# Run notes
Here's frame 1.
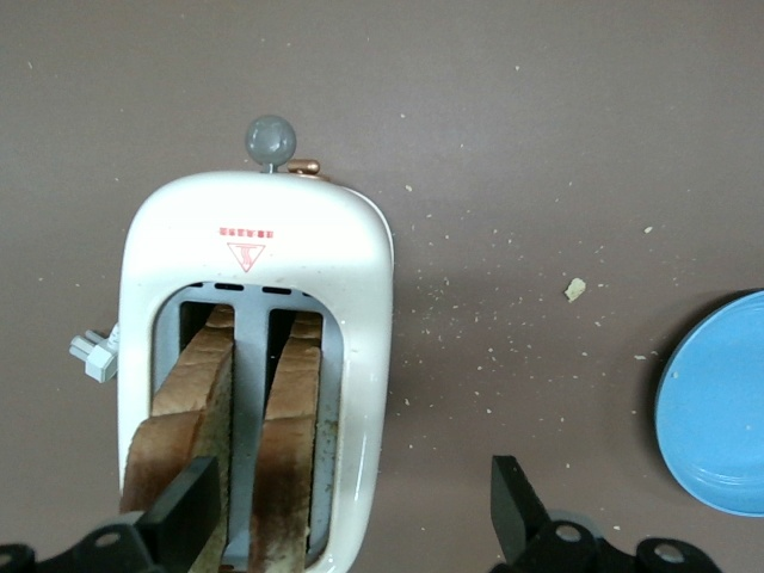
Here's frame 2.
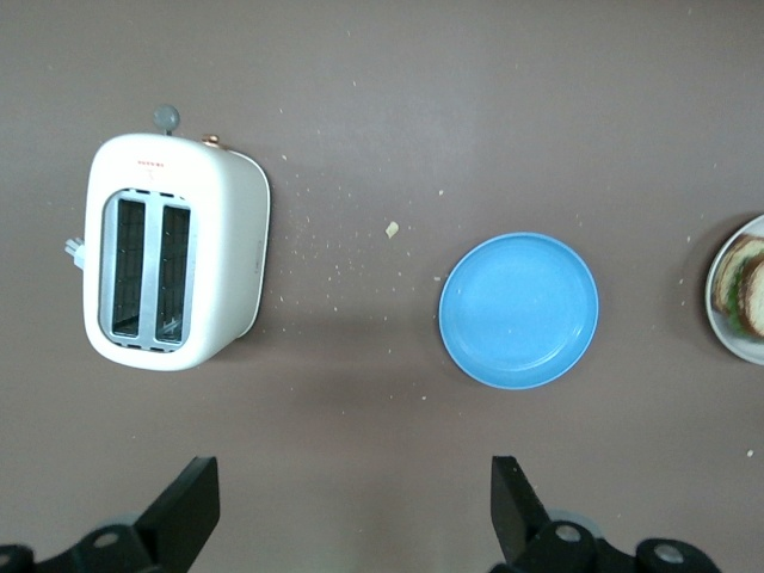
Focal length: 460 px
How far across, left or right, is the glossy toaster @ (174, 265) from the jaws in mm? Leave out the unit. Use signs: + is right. -201
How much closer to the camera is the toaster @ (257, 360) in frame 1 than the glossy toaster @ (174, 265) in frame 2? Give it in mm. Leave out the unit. 240
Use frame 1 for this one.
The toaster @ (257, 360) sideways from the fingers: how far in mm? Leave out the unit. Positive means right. -51
